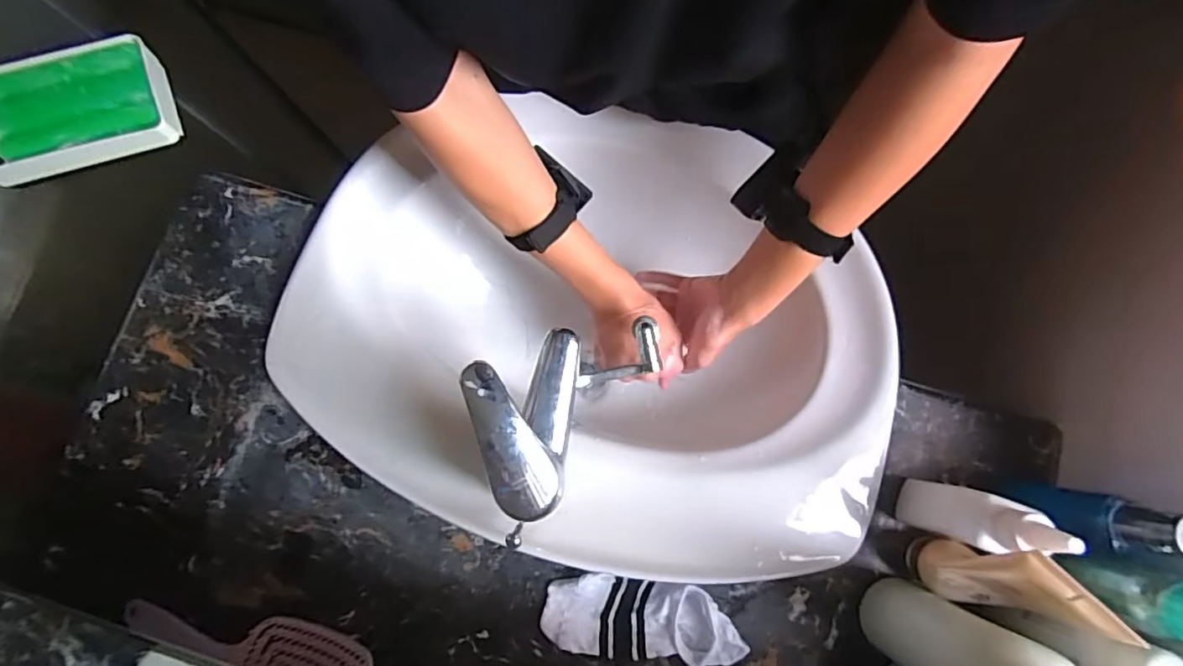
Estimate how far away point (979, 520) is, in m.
0.412
